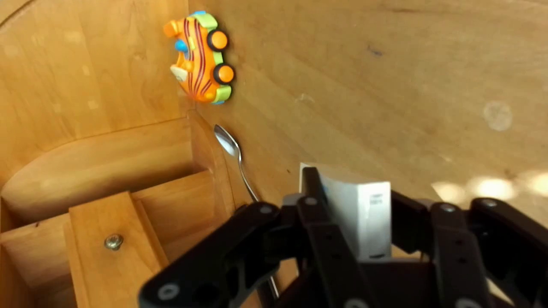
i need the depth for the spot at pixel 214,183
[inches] 22.6 inches or so.
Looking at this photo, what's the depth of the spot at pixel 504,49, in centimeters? Depth: 16.5 centimeters.
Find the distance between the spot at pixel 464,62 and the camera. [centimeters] That's 18.4 centimeters.
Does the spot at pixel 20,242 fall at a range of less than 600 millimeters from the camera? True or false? true
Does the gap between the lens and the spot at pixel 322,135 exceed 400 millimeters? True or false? false
